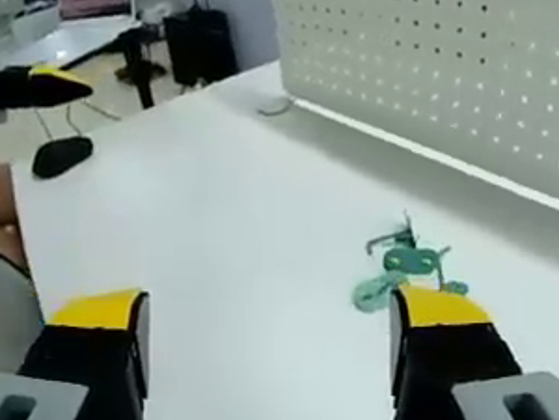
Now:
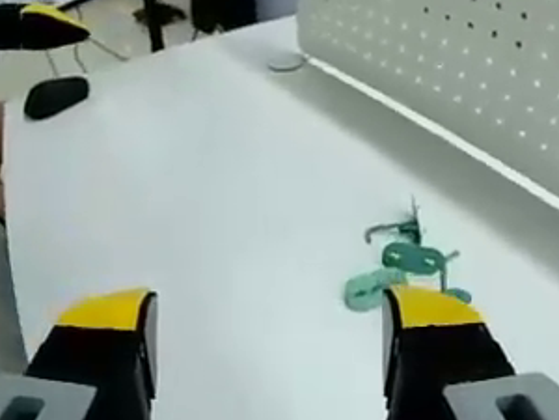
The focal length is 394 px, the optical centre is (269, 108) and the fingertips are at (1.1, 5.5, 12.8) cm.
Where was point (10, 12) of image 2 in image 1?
[16, 74]
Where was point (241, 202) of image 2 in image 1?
[248, 234]
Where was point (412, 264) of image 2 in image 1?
[411, 265]
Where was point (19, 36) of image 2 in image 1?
[27, 96]
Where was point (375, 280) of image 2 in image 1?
[379, 284]
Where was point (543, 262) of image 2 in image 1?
[529, 248]
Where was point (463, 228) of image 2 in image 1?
[453, 231]
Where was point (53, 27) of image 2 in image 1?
[59, 86]
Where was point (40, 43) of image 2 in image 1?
[50, 101]
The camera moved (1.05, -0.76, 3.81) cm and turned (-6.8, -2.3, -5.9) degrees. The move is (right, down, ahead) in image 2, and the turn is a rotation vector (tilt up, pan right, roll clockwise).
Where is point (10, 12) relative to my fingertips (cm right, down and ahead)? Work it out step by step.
In image 1: (16, 74)
Lens distortion: too large to triangulate
Depth ≈ 19.7 cm
Right of the camera ≈ -15.8 cm
Down from the camera ≈ -5.9 cm
Offset = (right, down, depth) − fingertips = (-15.8, -5.9, 19.7) − (1.1, 5.5, 12.8) = (-16.9, -11.4, 6.9) cm
Would closing now pinch that exact spot? no
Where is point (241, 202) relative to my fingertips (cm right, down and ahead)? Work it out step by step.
In image 1: (248, 234)
Lens distortion: too large to triangulate
Depth ≈ 32.7 cm
Right of the camera = (x − centre x) × depth ÷ focal length = (241 − 269) × 32.7 ÷ 394 = -2.3 cm
Down from the camera = (y − centre y) × depth ÷ focal length = (202 − 108) × 32.7 ÷ 394 = 7.8 cm
Offset = (right, down, depth) − fingertips = (-2.3, 7.8, 32.7) − (1.1, 5.5, 12.8) = (-3.4, 2.3, 19.9) cm
Would closing now pinch that exact spot? no
